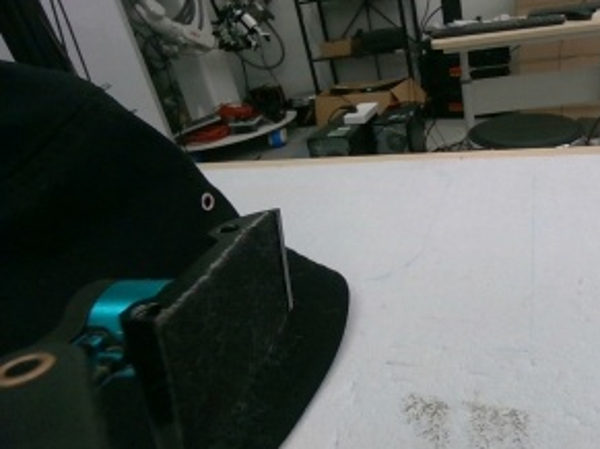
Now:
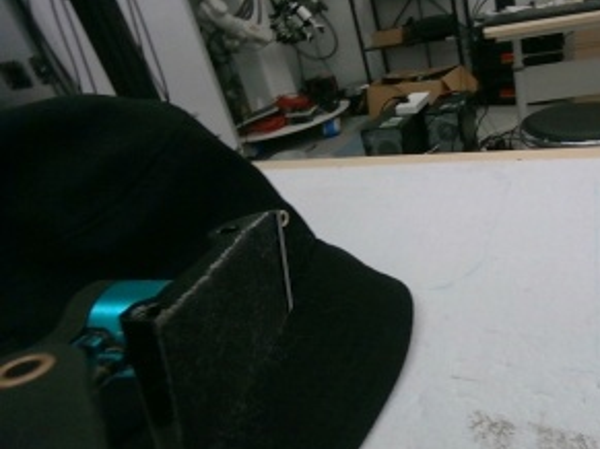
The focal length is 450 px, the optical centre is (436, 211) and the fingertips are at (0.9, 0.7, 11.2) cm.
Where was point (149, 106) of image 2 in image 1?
[53, 75]
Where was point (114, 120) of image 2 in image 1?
[11, 86]
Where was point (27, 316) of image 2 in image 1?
out of view
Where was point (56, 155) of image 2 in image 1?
out of view
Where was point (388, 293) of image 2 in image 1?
[326, 284]
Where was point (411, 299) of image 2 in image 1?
[348, 290]
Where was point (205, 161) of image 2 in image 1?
[116, 135]
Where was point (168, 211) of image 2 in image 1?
[71, 186]
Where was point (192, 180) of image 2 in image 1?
[101, 154]
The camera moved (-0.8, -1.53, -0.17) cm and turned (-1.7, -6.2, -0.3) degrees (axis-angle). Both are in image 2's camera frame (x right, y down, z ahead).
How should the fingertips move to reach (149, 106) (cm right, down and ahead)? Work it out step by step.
In image 1: (53, 75)
Lens distortion: small
Without the rotation = (53, 75) rotated by (1.7, 6.2, 0.3) degrees = (128, 70)
Disparity in y = 70 - 106 = -36 px
Pixels from centre = 70 - 211 = -141 px
Depth = (focal length * move down - pixels from centre * move ahead) / disparity = (450 * (-1.53) - (-141) * (-0.17)) / (-36) = (-688.5 - 23.97) / (-36) = -712.47 / (-36) = 19.8 cm
Right of the camera ≈ -12.8 cm
Down from the camera ≈ -4.7 cm
Offset = (right, down, depth) - fingertips = (-12.8, -4.7, 19.8) - (0.9, 0.7, 11.2) = (-13.7, -5.4, 8.6) cm
Between the fingers? no
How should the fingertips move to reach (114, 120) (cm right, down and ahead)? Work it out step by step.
In image 1: (11, 86)
Lens distortion: small
Without the rotation = (11, 86) rotated by (1.7, 6.2, 0.3) degrees = (93, 81)
Disparity in y = 81 - 120 = -39 px
Pixels from centre = 81 - 211 = -130 px
Depth = (focal length * move down - pixels from centre * move ahead) / disparity = (450 * (-1.53) - (-130) * (-0.17)) / (-39) = (-688.5 - 22.1) / (-39) = -710.6 / (-39) = 18.2 cm
Right of the camera ≈ -13.2 cm
Down from the camera ≈ -3.7 cm
Offset = (right, down, depth) - fingertips = (-13.2, -3.7, 18.2) - (0.9, 0.7, 11.2) = (-14.1, -4.4, 7.0) cm
Between the fingers? no
